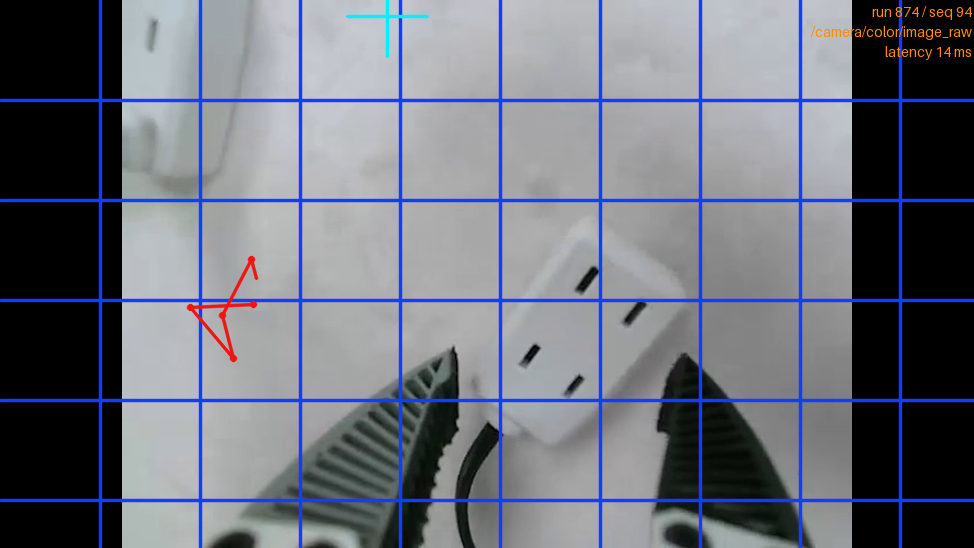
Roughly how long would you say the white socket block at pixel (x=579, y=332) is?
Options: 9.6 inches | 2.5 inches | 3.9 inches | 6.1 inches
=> 2.5 inches
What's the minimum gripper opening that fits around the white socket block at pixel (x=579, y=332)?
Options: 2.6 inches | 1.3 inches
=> 1.3 inches
